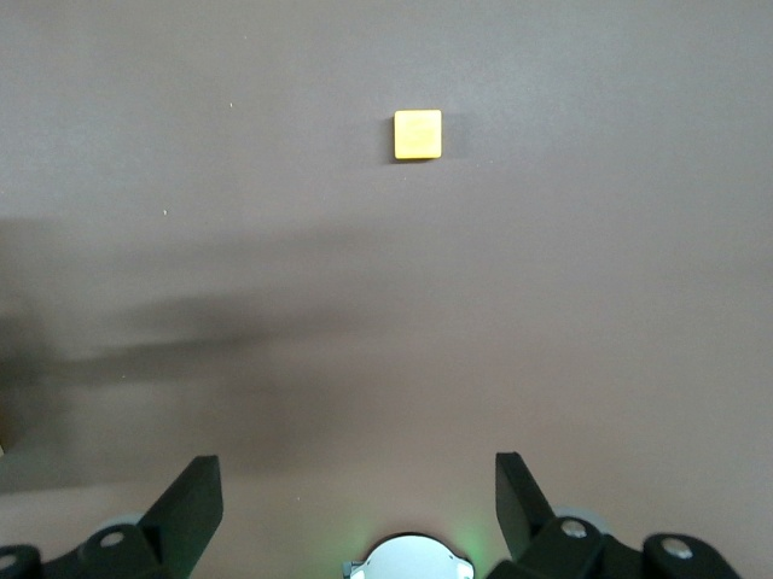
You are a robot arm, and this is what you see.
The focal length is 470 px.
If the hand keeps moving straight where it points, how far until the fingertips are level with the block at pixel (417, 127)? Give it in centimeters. 37.2 cm
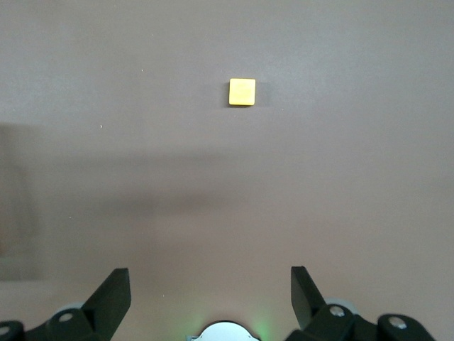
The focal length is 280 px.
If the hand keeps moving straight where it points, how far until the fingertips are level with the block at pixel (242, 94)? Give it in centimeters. 41.0 cm
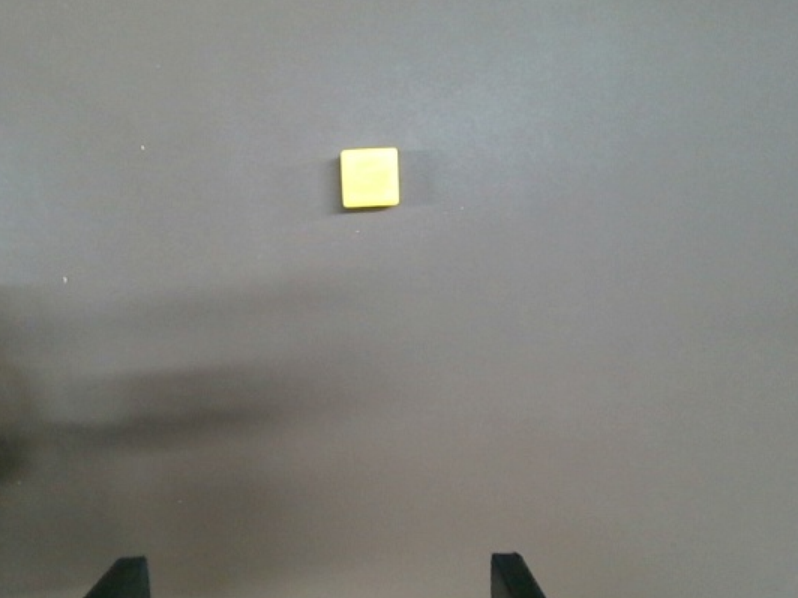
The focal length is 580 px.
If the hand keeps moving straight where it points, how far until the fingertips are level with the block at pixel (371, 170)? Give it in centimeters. 38.1 cm
